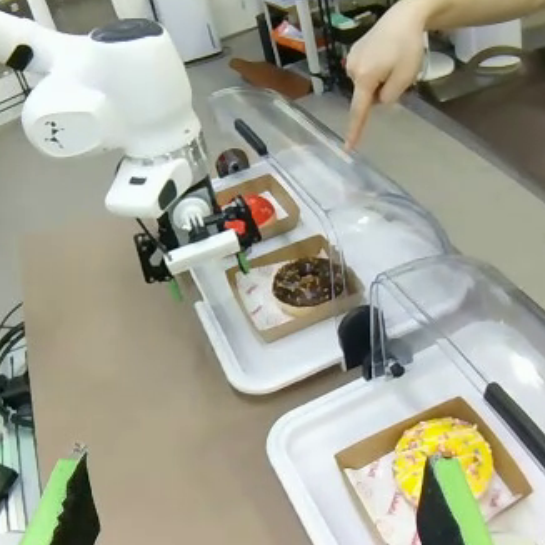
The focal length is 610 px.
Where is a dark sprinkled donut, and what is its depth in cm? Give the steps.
Position in the image: (309, 280)
Opposite edges: (273, 285), (343, 277)
Span in pixels = sqrt((343 - 273)**2 + (285 - 277)**2) = 70 px
True span ~ 8.8 cm
Depth = focal length * true span / span in pixels = 610 * 8.8 / 70 = 76.7 cm
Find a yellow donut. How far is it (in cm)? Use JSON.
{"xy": [437, 435], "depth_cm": 54.0}
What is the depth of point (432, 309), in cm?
64.2
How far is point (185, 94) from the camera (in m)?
0.584
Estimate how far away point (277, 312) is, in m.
0.754
